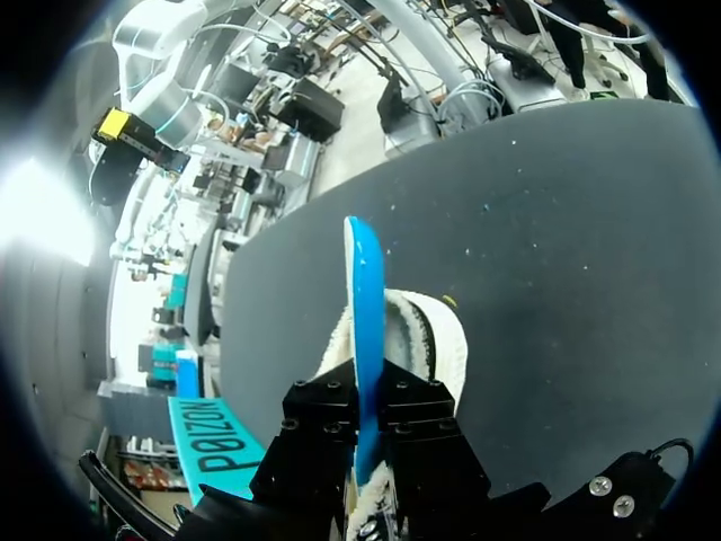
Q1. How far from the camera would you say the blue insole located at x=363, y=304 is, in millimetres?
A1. Looks like 80 millimetres.

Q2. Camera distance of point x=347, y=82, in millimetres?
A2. 2009 millimetres or so.

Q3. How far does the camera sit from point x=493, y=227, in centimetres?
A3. Roughly 14.9 centimetres.

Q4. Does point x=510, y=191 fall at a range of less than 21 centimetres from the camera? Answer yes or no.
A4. Yes.

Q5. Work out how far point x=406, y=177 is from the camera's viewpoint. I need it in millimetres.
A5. That's 214 millimetres.

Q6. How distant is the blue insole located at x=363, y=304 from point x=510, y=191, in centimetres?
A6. My estimate is 14.2 centimetres.

